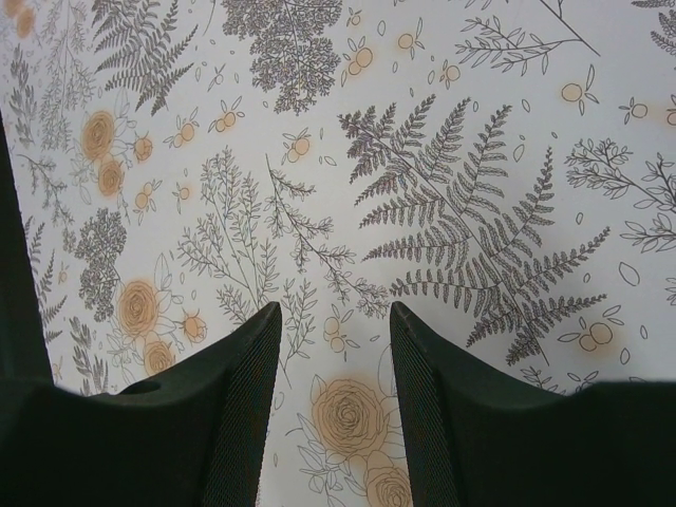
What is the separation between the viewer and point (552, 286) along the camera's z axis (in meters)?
0.18

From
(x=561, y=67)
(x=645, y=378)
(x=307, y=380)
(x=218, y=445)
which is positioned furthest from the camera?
(x=307, y=380)

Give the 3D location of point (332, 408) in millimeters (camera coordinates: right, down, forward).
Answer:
(-3, 80, 221)

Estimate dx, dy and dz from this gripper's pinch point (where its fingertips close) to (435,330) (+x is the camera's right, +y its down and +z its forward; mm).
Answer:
(48, 16, 52)

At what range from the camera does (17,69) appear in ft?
1.27

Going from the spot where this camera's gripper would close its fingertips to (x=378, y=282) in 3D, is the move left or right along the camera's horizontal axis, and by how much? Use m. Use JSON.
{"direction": "right", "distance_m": 0.022}

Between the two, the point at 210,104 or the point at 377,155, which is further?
the point at 210,104

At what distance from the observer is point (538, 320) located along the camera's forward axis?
182mm

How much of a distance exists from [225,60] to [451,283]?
0.682ft

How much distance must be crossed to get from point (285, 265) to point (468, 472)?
187mm

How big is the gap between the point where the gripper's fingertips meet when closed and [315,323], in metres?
0.08

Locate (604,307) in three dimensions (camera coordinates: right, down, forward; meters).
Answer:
(0.111, 0.021, 0.171)

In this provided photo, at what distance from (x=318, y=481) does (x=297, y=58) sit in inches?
9.53

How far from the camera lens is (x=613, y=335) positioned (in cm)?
16.9

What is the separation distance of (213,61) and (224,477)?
27.4cm

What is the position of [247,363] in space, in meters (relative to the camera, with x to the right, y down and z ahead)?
(-0.021, 0.024, 0.095)

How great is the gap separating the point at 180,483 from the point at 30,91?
44.7 centimetres

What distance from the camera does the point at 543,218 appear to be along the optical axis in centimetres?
18.5

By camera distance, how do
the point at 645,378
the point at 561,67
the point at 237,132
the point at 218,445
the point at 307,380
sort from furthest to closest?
the point at 237,132 > the point at 307,380 > the point at 561,67 > the point at 645,378 > the point at 218,445

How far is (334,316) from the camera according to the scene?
22.5 centimetres

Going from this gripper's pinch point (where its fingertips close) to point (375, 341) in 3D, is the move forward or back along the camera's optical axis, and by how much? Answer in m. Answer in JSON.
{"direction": "forward", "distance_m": 0.064}

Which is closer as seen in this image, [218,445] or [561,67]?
[218,445]

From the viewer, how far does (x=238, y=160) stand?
263 millimetres

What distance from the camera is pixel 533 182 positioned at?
0.614 ft

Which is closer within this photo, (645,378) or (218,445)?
(218,445)

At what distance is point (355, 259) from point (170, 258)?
13.6cm

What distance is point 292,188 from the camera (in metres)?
0.24
